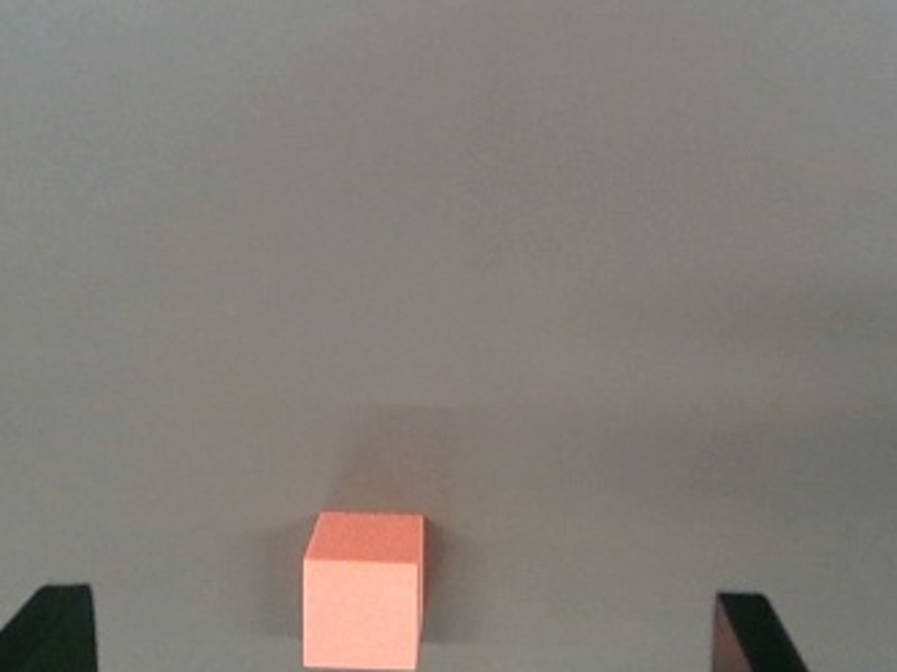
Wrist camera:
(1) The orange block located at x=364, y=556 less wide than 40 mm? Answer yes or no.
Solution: No.
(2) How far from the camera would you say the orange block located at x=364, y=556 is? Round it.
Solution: 55 cm.
